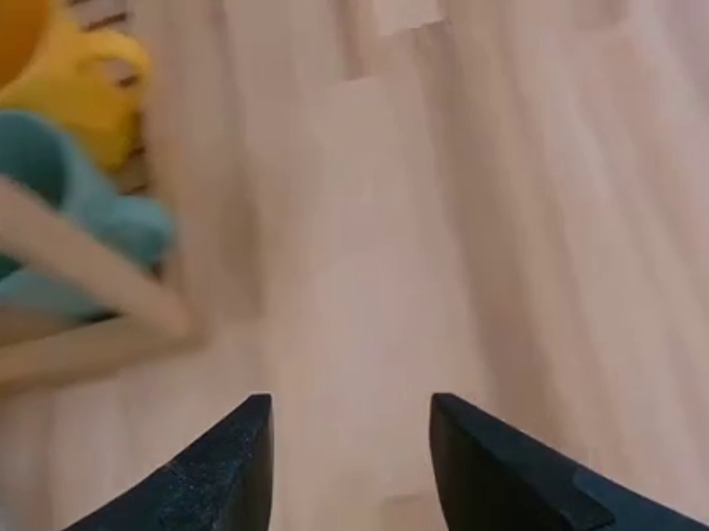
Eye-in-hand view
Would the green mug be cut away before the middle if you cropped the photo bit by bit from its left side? Yes.
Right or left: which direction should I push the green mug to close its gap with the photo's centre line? Right.
